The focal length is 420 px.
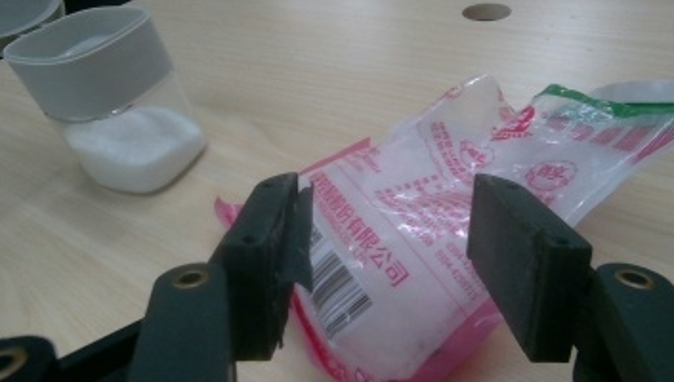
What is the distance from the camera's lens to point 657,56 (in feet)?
1.052

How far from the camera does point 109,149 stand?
271mm

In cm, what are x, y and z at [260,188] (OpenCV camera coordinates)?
(-1.7, -0.1, 9.3)

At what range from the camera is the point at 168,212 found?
0.916 feet

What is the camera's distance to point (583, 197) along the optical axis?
0.518ft

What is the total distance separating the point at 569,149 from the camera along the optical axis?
0.184 metres

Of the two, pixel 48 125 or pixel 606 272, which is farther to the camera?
pixel 48 125

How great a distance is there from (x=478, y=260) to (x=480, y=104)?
0.147 meters

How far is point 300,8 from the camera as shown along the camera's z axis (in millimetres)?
519

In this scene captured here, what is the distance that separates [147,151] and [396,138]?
0.569 ft

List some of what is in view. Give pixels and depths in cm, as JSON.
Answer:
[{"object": "bag", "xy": [421, 224], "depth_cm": 16.1}, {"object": "jar", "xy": [105, 98], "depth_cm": 24.0}]

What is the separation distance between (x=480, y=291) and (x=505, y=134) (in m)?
0.096

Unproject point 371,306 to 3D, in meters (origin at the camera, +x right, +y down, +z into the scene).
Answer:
(0.013, 0.042, 0.152)

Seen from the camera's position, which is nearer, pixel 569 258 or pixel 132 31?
pixel 569 258

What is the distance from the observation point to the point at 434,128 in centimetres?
20.2

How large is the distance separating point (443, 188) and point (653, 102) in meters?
0.111

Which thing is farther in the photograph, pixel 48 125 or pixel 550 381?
pixel 48 125

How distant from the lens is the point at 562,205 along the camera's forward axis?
6.32 inches
